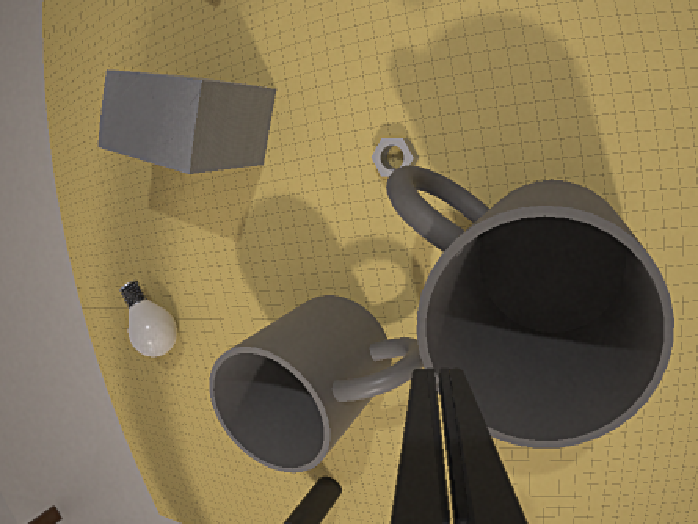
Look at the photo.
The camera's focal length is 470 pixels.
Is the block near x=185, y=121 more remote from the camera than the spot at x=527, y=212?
Yes

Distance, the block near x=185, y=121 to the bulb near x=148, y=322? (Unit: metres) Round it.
roughly 0.16 metres

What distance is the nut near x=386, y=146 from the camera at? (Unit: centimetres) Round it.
Roughly 23 centimetres.

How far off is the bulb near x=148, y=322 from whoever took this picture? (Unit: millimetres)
It's 311 millimetres away.

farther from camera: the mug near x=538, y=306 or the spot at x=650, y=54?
The mug near x=538, y=306, it's more distant.

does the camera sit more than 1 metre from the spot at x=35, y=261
Yes

